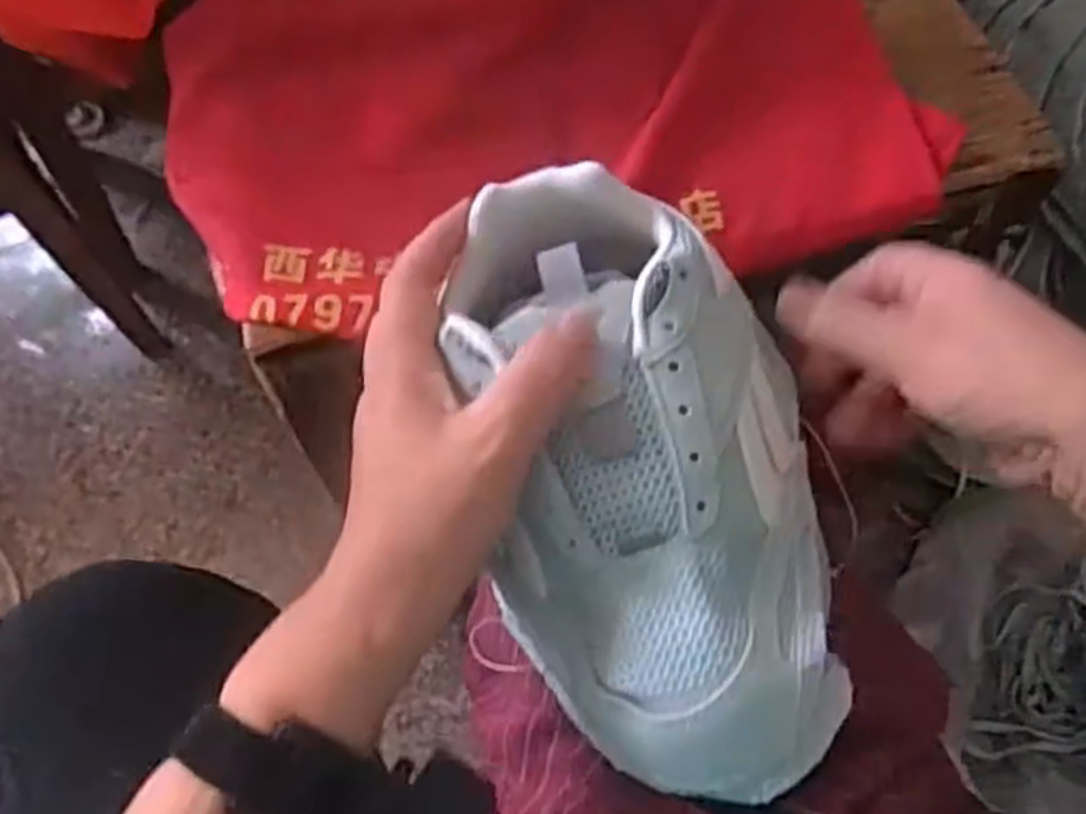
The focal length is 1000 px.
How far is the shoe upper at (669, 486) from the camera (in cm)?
38.1
